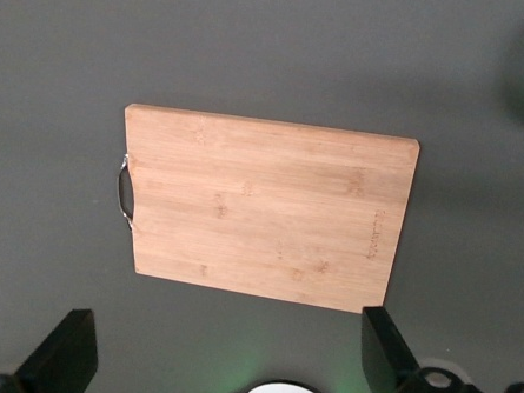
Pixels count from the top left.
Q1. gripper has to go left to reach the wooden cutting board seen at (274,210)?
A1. Nope.

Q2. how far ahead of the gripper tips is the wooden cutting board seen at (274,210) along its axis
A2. Approximately 0.376 m.

